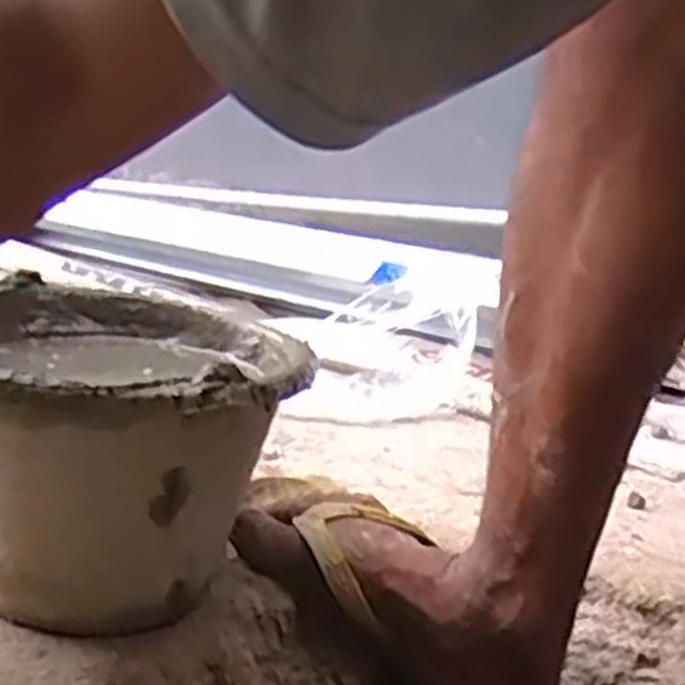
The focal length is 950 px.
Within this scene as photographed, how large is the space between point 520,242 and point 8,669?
0.358 meters

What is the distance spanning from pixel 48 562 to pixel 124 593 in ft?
0.148

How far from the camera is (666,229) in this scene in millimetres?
493

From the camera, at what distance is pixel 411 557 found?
586 millimetres

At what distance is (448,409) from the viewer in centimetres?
101.0

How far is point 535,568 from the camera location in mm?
550

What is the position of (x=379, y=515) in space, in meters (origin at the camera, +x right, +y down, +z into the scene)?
(0.025, 0.115, 0.629)

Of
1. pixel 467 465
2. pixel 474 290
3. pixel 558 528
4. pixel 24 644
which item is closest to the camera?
pixel 24 644

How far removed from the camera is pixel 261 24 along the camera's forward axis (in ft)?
0.903

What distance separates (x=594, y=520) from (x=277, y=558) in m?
0.203

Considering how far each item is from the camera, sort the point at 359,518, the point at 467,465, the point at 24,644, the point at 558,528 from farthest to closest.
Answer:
the point at 467,465 > the point at 359,518 > the point at 558,528 > the point at 24,644

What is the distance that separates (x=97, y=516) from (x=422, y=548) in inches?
8.44

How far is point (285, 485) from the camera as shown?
657 millimetres

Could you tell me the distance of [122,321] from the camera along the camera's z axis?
2.111 feet

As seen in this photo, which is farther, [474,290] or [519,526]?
[474,290]

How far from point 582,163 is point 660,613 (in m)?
0.330

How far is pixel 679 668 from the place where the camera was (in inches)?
24.74

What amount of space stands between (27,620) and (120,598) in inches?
2.04

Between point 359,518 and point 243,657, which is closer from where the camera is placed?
point 243,657

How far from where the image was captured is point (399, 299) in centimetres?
109.2

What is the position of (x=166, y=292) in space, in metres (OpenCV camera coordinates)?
(-0.259, -0.073, 1.392)

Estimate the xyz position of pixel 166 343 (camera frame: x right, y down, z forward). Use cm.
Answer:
(-12.0, 0.1, 64.5)

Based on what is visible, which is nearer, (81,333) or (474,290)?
(81,333)
